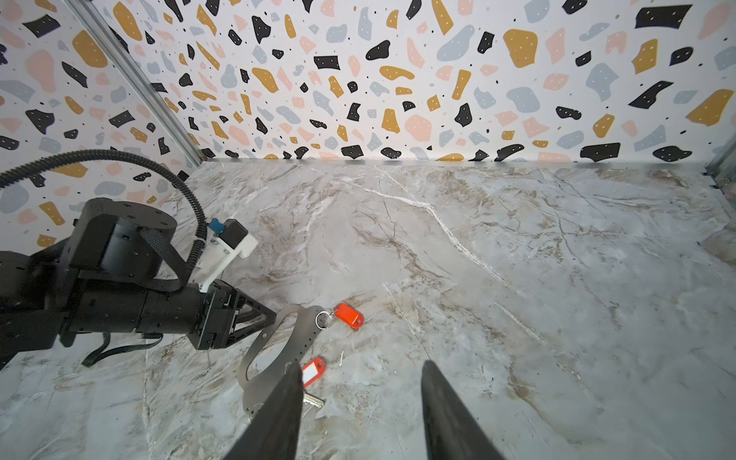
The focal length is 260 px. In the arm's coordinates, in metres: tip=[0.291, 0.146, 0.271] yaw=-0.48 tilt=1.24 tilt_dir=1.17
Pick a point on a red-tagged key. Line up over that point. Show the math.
Red-tagged key: at (346, 312)
Where the gripper would land: (412, 449)
Offset right in the picture ≈ -0.076 m
Offset up in the picture ≈ 0.152 m
Picture right, in the arm's axes = (cos(yaw), sin(yaw)) = (cos(-0.48), sin(-0.48)) = (0.887, -0.462)
Picture up, in the arm's axes = (-sin(yaw), cos(yaw)) = (0.462, 0.887)
Move = offset right · picture right + offset up · picture up = -0.076 · (0.887, -0.462) + 0.152 · (0.462, 0.887) = (0.003, 0.170) m
Target = tip + move = (0.291, 0.146) + (0.003, 0.170) = (0.294, 0.316) m
Length of the move = √(0.003² + 0.170²) = 0.170 m
Already lined up (within 0.02 m)? 0.170 ≥ 0.02, so no
